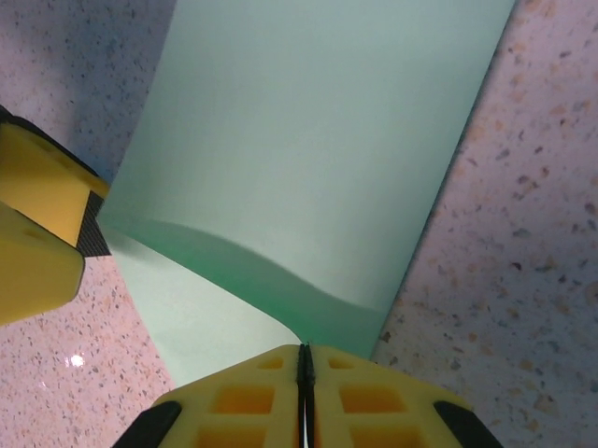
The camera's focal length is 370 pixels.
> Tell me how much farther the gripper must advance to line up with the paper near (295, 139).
~5.1 cm
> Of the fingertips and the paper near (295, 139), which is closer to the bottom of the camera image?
The fingertips
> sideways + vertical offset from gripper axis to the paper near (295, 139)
Left by 0.3 cm and up by 4.5 cm
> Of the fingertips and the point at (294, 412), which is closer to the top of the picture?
The fingertips
